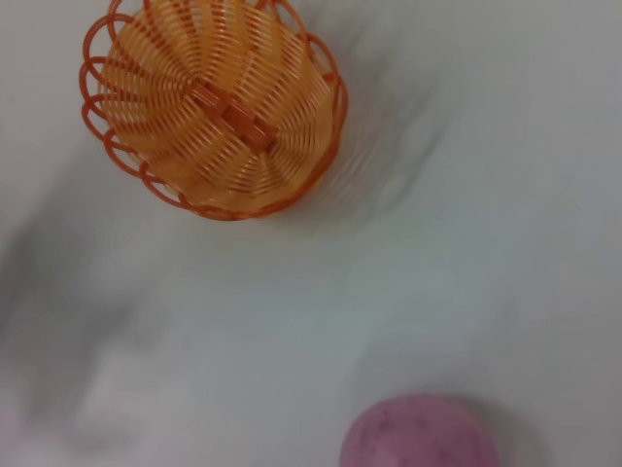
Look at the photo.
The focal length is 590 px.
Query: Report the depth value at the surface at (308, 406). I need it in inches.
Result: 11.6 inches
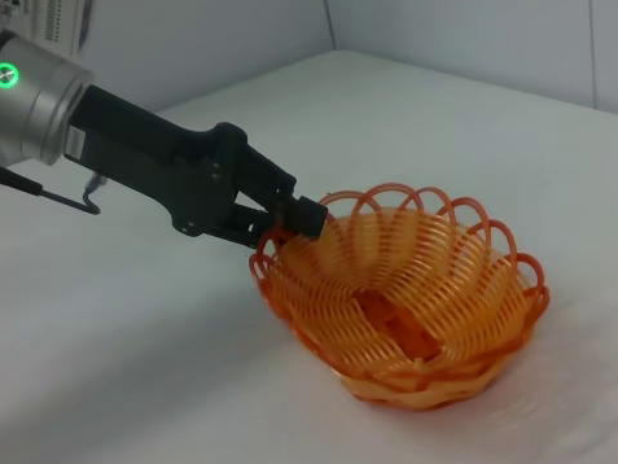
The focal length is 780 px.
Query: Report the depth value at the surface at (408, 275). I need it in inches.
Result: 17.0 inches
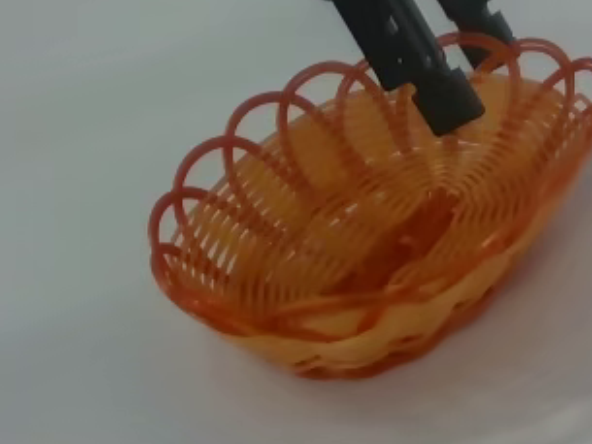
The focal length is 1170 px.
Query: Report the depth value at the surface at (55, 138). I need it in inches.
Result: 20.5 inches
